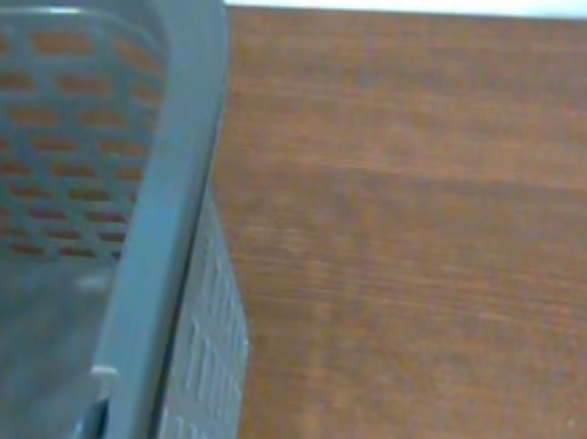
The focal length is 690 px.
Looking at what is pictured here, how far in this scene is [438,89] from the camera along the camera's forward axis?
0.527 m

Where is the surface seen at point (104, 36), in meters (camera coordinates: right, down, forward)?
(-0.077, -0.075, 0.285)

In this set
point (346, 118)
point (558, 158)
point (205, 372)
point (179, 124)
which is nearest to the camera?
point (179, 124)

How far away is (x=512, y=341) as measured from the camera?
17.05 inches

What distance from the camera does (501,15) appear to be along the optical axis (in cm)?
55.0

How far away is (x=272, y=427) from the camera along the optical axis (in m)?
0.432

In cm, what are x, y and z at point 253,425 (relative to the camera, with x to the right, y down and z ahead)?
(-2.5, 13.2, 43.5)

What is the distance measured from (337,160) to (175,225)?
32.9 centimetres

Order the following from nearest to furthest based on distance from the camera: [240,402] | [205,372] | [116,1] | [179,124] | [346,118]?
[179,124] → [116,1] → [205,372] → [240,402] → [346,118]

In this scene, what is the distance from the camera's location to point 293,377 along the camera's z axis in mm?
445

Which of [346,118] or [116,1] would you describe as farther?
[346,118]

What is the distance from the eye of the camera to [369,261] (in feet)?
1.551

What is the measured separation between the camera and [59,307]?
497 millimetres

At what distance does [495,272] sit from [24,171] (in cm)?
30.3

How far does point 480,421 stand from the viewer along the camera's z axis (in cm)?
41.4

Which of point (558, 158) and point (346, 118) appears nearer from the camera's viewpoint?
point (558, 158)

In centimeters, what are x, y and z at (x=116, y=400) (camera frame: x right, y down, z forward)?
(-4.5, 4.6, 17.6)

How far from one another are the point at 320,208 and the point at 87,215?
16.2 cm

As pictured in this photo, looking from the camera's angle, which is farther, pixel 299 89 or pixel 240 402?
pixel 299 89

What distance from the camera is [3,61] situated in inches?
12.37

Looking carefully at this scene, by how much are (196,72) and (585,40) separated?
1.353ft

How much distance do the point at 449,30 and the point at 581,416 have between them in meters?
0.313

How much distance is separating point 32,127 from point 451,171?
28.4 centimetres
